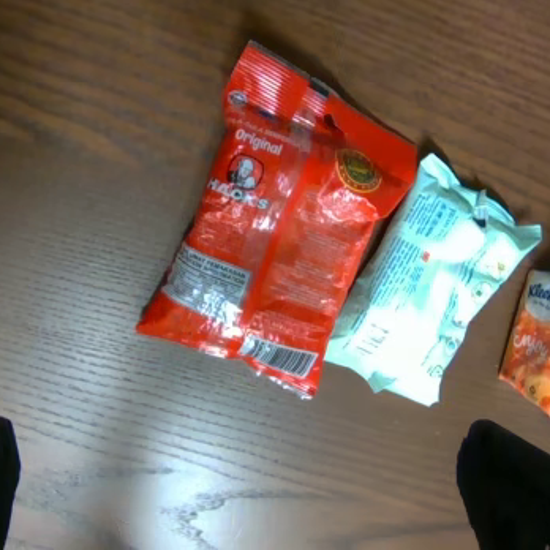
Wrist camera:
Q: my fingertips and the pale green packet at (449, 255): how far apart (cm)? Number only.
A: 22.8
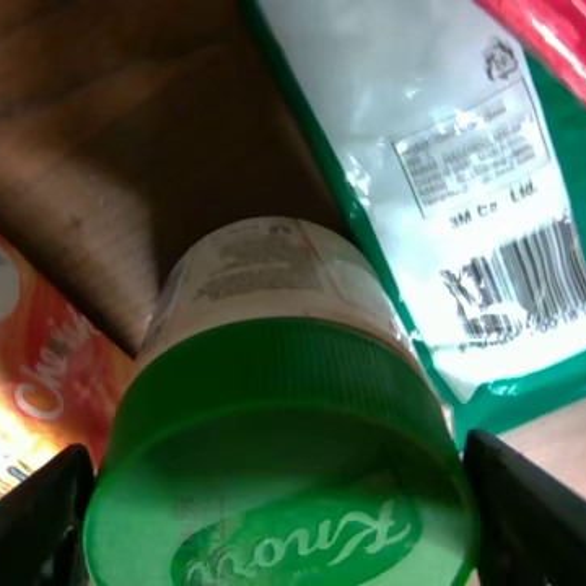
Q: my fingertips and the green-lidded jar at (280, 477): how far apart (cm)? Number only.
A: 1.9
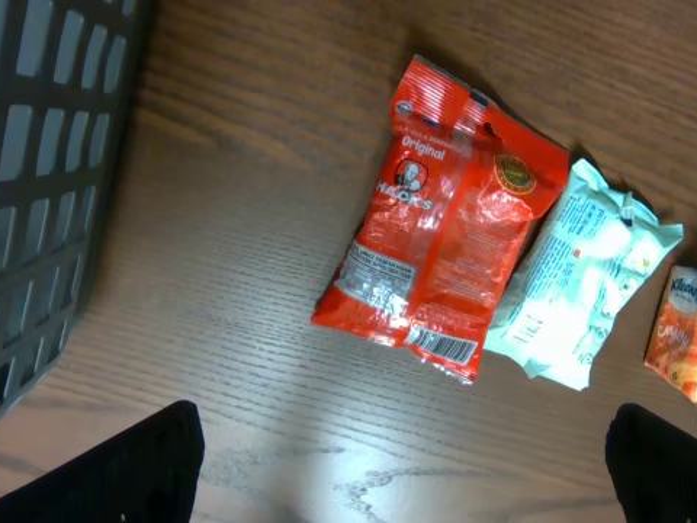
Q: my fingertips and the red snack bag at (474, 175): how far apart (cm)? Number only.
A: 18.8
